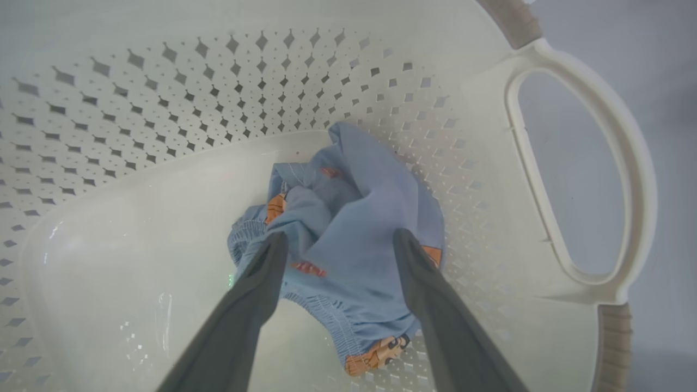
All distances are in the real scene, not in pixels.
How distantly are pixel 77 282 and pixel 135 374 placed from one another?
0.293 feet

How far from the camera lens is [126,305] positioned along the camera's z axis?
21.7cm

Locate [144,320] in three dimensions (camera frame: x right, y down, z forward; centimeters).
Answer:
(-17.3, 11.2, 21.9)

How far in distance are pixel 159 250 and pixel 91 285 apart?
0.057m

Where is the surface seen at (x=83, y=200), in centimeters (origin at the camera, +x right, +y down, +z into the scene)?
(-20.1, 0.8, 19.4)

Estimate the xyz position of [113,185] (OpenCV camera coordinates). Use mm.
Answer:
(-181, -3, 199)

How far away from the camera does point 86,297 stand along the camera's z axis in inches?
8.16

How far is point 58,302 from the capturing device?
19.6 centimetres

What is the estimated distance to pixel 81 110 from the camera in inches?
5.17

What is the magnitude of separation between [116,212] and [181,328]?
113 mm

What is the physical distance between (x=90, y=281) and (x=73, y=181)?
0.094 meters

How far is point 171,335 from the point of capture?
22.3cm

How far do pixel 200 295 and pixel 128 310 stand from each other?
0.186ft

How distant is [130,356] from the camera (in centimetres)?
21.1

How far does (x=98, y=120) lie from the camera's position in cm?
14.3

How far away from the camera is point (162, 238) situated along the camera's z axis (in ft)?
0.750

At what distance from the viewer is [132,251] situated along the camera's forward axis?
0.222 meters

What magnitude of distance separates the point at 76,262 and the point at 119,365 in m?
0.091
